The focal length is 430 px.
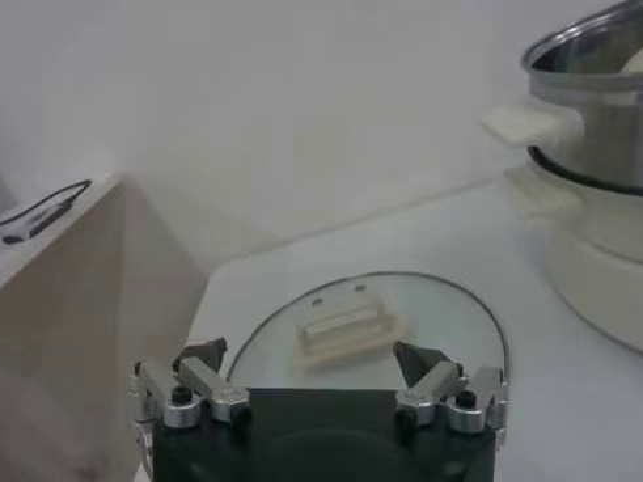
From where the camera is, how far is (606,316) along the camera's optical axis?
35.1 centimetres

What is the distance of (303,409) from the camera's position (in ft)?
0.514

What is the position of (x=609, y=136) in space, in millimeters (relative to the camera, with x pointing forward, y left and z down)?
(272, -175, -64)

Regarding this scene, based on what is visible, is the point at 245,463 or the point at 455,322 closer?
the point at 245,463

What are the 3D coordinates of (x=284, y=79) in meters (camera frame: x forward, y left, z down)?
(0.593, 0.052, -0.223)

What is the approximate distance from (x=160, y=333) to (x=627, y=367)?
0.710m

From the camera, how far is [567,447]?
30.6 centimetres

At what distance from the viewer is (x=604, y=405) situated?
12.70 inches

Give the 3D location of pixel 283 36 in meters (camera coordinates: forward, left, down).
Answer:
(0.568, 0.051, -0.272)

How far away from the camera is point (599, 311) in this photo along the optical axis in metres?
0.357

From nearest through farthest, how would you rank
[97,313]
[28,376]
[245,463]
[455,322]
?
[245,463], [455,322], [97,313], [28,376]

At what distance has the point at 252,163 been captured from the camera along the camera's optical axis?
64.8 cm

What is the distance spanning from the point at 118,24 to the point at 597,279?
61.9 centimetres

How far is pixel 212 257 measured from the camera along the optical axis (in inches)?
28.46

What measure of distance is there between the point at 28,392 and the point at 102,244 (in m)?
0.429

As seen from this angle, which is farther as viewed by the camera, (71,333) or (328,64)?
(71,333)

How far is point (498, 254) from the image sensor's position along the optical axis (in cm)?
50.9

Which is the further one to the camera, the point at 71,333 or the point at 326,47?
the point at 71,333

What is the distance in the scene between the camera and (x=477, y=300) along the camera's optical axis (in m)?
0.451

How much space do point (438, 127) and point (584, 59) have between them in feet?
0.802

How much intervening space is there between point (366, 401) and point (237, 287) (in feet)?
1.613

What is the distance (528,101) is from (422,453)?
28.8 cm

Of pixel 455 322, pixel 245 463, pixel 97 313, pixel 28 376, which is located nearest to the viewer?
pixel 245 463
